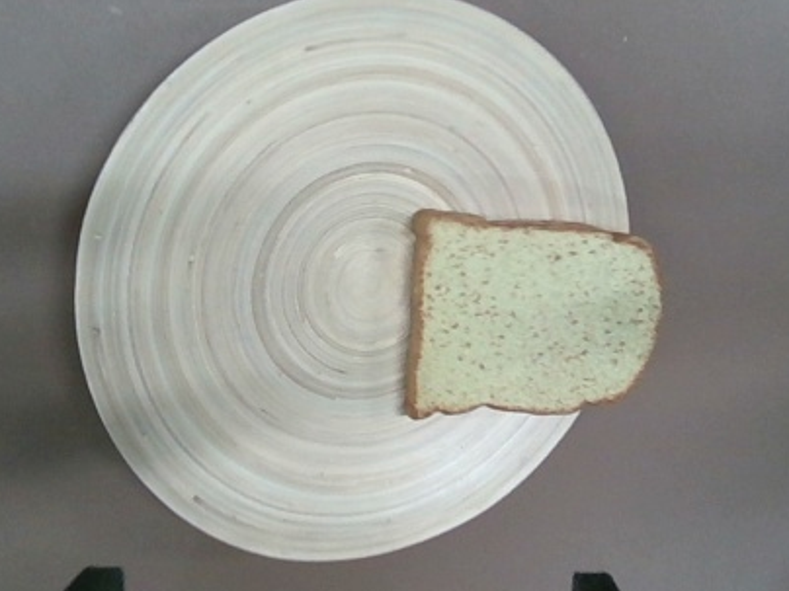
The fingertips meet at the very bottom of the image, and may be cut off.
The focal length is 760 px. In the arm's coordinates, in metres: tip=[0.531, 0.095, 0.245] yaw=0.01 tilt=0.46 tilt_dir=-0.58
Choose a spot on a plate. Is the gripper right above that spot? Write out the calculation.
Plate: at (243, 272)
Going straight down, the gripper lands at: (194, 287)
Offset right in the picture ≈ 0.025 m
Offset up in the picture ≈ 0.003 m
Picture right, in the arm's axes = (cos(yaw), sin(yaw)) = (cos(0.01), sin(0.01)) = (1.000, 0.010)
Picture up, in the arm's axes = (-sin(yaw), cos(yaw)) = (-0.010, 1.000)
Move = offset right * picture right + offset up * picture up = 0.025 * (1.000, 0.010) + 0.003 * (-0.010, 1.000) = (0.025, 0.003) m
Target = tip + move = (0.531, 0.095) + (0.025, 0.003) = (0.556, 0.098) m
Distance to move = sqrt(0.025^2 + 0.003^2) = 0.025 m
Lined up (within 0.02 m)? 0.025 >= 0.02, so no
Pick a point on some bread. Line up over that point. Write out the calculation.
Bread: at (534, 313)
Going straight down, the gripper lands at: (194, 287)
Offset right in the picture ≈ 0.177 m
Offset up in the picture ≈ -0.034 m
Picture right, in the arm's axes = (cos(yaw), sin(yaw)) = (cos(0.01), sin(0.01)) = (1.000, 0.010)
Picture up, in the arm's axes = (-sin(yaw), cos(yaw)) = (-0.010, 1.000)
Move = offset right * picture right + offset up * picture up = 0.177 * (1.000, 0.010) + (-0.034) * (-0.010, 1.000) = (0.177, -0.032) m
Target = tip + move = (0.531, 0.095) + (0.177, -0.032) = (0.708, 0.063) m
Distance to move = sqrt(0.177^2 + (-0.032)^2) = 0.180 m
Already lined up (within 0.02 m)? 0.180 >= 0.02, so no
